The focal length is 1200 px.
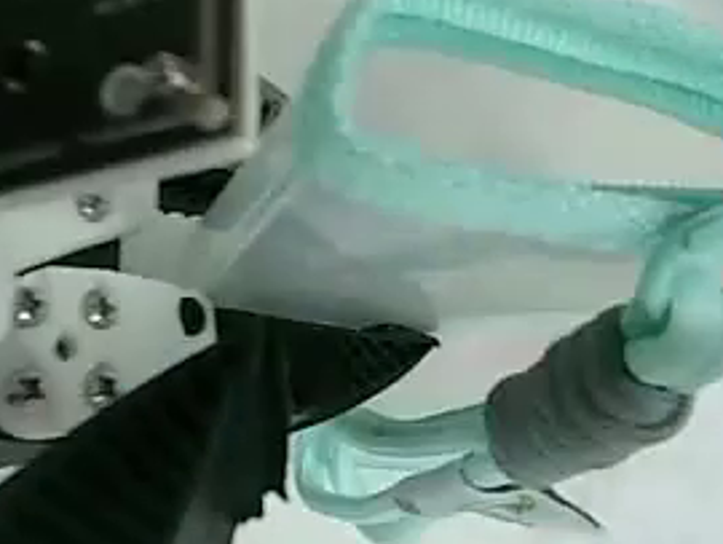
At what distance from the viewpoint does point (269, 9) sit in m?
0.358

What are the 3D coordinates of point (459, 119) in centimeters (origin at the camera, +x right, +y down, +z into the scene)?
(3.0, -4.7, 36.8)

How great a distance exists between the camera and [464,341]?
1.130 feet

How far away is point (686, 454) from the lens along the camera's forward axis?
1.184 ft

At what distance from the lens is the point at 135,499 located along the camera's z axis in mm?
106

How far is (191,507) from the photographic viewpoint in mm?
107

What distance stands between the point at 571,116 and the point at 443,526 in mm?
136

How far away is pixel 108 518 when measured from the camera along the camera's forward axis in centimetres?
10.3

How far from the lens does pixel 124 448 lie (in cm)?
11.2

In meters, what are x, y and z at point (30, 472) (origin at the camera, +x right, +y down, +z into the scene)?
(-0.029, 0.018, 0.108)

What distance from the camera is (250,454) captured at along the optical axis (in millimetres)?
128

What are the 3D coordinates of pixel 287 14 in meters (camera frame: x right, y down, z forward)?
(-0.022, -0.078, 0.360)

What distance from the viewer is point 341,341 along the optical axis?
0.205 meters
